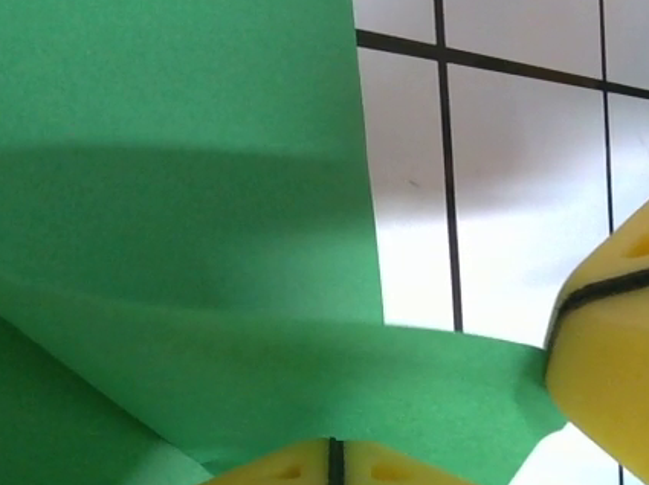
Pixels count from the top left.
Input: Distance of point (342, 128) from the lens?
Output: 0.129 m
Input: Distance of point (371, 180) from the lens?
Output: 0.135 m
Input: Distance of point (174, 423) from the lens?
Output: 0.095 m
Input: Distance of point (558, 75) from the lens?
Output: 0.196 m
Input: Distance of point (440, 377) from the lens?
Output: 0.092 m
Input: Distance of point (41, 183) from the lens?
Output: 0.088 m
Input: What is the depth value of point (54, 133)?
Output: 0.089 m
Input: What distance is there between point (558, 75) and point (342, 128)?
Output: 0.103 m
